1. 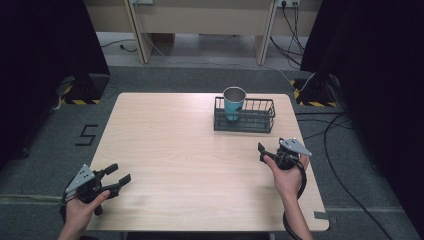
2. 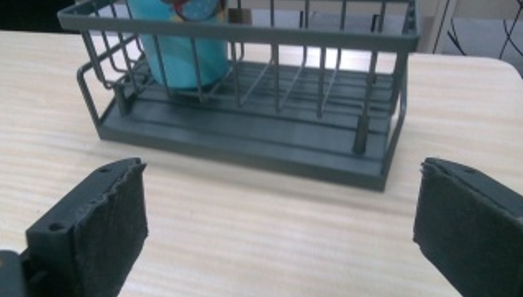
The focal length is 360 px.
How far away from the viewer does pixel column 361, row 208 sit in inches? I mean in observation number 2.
about 9.0 inches
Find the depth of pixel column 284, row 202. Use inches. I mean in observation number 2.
about 9.2 inches
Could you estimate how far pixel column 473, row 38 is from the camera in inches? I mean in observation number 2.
about 64.5 inches
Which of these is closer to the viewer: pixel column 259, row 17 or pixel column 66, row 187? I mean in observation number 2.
pixel column 66, row 187
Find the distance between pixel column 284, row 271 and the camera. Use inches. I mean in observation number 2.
about 7.7 inches
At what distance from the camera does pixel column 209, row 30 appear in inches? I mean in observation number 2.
about 8.3 inches
